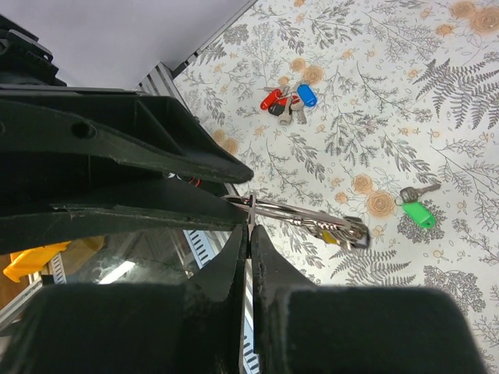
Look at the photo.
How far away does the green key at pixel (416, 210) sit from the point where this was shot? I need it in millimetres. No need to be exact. About 422 mm
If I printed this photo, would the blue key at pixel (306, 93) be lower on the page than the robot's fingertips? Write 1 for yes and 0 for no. 0
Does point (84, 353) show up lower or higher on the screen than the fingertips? Lower
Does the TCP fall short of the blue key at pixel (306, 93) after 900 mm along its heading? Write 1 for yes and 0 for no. 0
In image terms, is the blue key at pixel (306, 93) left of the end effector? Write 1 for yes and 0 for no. 0
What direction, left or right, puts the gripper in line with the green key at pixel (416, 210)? Right
